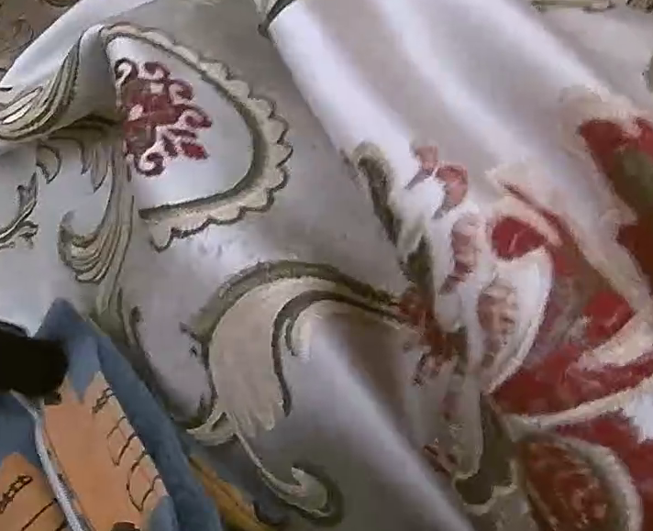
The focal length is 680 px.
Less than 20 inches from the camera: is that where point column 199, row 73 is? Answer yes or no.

Yes.

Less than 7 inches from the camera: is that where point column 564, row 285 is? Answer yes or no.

Yes.

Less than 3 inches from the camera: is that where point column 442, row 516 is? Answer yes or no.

No.

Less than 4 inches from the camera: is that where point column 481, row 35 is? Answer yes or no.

No.

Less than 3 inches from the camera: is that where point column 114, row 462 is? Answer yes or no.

No.

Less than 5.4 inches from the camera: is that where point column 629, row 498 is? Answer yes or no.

Yes.

